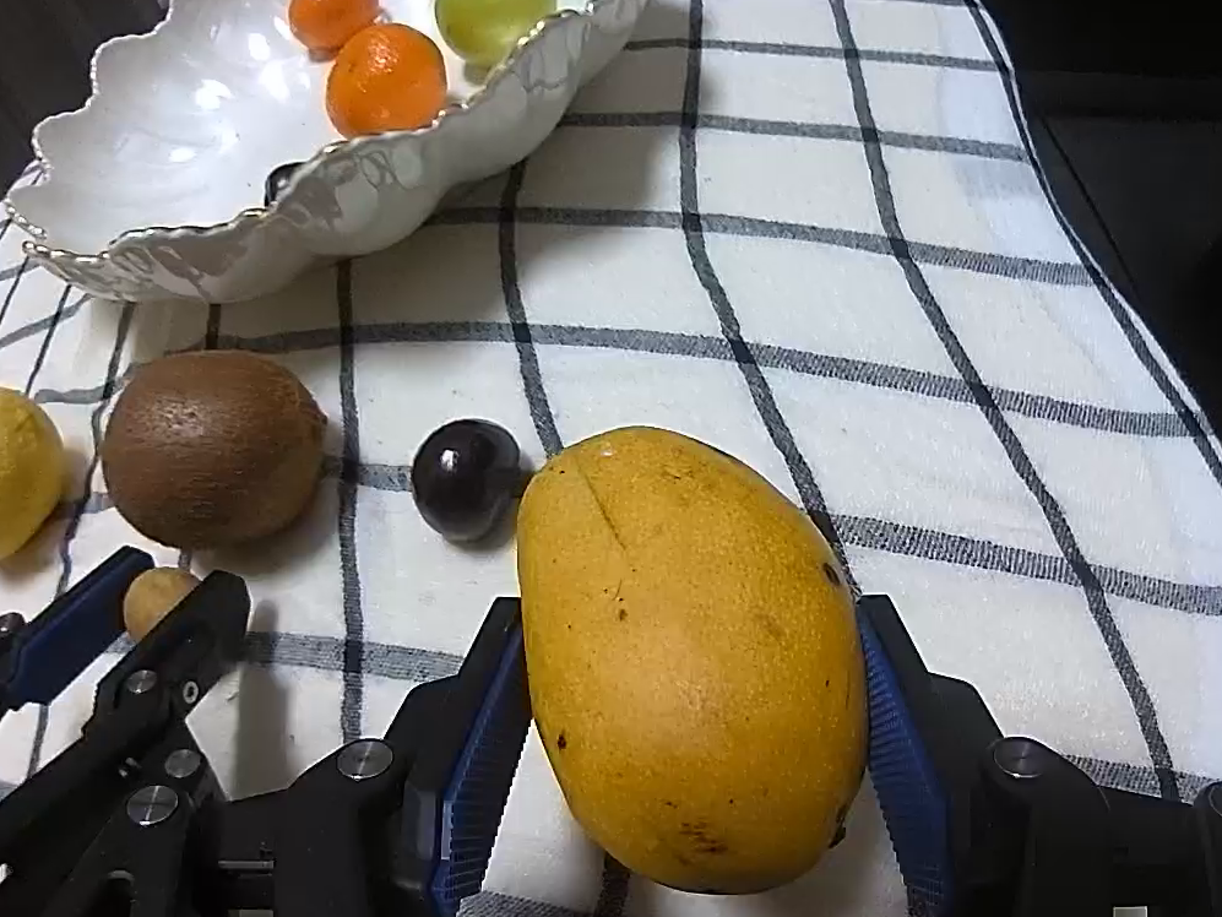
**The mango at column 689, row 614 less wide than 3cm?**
no

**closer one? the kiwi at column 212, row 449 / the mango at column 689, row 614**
the mango

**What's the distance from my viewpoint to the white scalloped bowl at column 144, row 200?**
26cm

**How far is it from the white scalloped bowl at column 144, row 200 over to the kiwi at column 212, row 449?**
20cm

